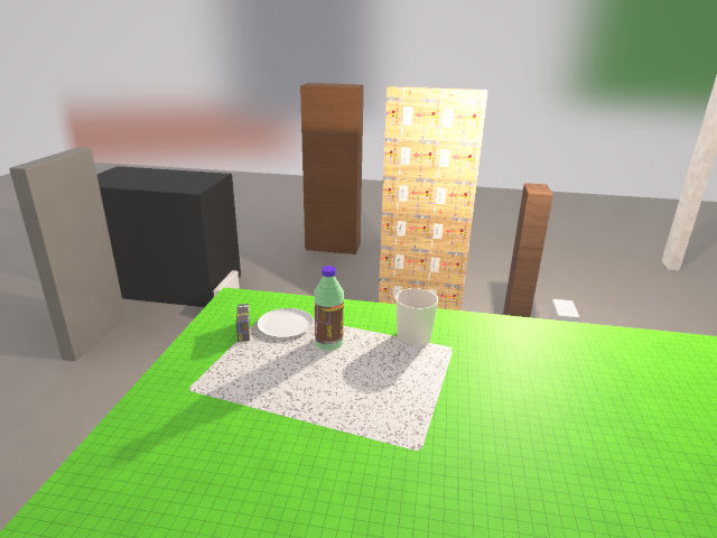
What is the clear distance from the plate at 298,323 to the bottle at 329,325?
approximately 3.1 centimeters
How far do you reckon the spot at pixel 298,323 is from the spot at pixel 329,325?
approximately 15.3 centimeters
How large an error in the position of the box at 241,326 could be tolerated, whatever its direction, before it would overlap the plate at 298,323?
approximately 1.8 centimeters
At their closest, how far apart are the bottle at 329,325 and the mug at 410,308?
approximately 12.2 centimeters
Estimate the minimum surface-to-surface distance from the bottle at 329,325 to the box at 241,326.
approximately 15.2 centimeters
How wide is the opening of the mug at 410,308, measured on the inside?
approximately 9.4 centimeters
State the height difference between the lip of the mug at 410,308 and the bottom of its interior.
approximately 9.7 centimeters
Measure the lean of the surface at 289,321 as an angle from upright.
approximately 90°
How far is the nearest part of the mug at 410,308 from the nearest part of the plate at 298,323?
approximately 20.4 centimeters
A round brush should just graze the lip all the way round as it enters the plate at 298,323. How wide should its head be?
approximately 13.4 centimeters
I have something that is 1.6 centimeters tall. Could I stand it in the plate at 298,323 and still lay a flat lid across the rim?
no
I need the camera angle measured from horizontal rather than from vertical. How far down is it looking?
approximately 25°
